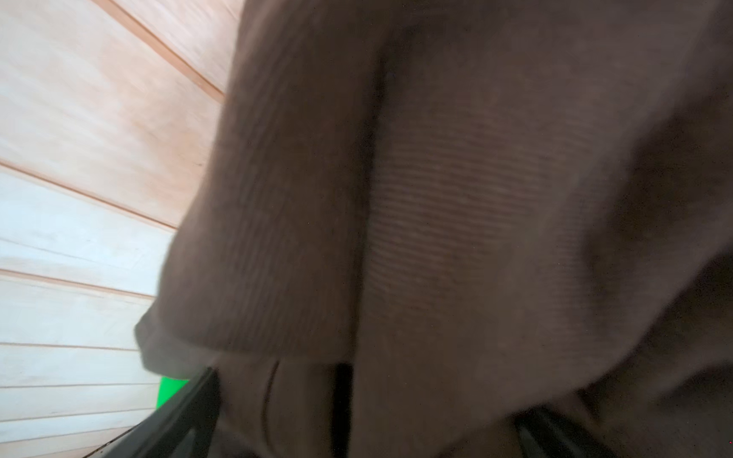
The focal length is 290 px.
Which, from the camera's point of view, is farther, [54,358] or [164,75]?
[54,358]

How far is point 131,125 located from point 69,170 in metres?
0.031

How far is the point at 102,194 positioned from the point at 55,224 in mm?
27

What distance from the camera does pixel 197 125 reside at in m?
0.105

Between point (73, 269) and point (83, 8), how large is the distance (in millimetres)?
125

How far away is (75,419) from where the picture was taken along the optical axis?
29.4 cm

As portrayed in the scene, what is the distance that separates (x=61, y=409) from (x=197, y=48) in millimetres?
364

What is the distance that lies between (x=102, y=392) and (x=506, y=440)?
35.4 centimetres

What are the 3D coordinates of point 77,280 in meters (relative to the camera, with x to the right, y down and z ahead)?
(-0.153, 0.026, 0.146)

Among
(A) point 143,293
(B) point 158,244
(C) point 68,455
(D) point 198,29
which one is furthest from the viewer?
(C) point 68,455

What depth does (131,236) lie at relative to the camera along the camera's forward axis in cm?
13.6

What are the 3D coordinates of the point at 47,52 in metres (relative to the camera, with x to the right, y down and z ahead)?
(-0.090, -0.047, 0.075)

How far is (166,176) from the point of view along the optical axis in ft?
0.386

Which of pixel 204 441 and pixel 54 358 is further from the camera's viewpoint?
pixel 54 358

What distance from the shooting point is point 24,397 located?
224mm

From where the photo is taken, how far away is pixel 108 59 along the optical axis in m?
0.081

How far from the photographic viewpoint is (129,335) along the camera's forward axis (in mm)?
204

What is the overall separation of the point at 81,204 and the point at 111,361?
0.176m

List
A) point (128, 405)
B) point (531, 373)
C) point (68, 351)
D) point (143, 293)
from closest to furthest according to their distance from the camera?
point (531, 373)
point (143, 293)
point (68, 351)
point (128, 405)

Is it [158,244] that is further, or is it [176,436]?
[158,244]

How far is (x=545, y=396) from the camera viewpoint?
6.6 cm

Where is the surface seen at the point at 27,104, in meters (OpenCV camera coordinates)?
(-0.105, -0.036, 0.083)

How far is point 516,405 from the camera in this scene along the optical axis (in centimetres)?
6.6
